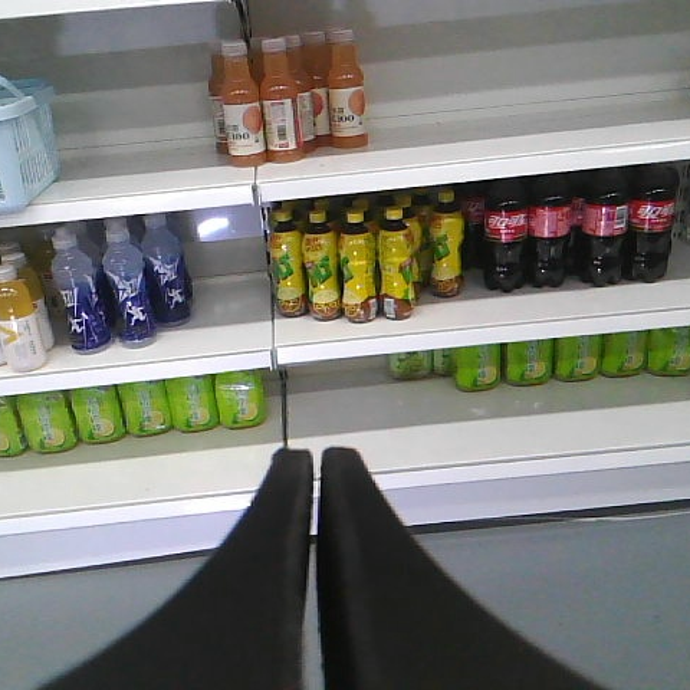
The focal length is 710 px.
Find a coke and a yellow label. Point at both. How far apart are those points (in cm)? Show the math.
Coke: pixel (505, 207), depth ≈ 130.3 cm
Yellow label: pixel (447, 229), depth ≈ 131.1 cm
Offset across the image ≈ 11.0 cm
Depth offset = 131.1 − 130.3 = 0.8 cm
Straight-line distance = √(offset across the image² + depth offset²) = √(11.0² + 0.8²) = 11.0 cm
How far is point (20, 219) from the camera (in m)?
1.11
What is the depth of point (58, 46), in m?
1.34
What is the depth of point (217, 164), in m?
1.26
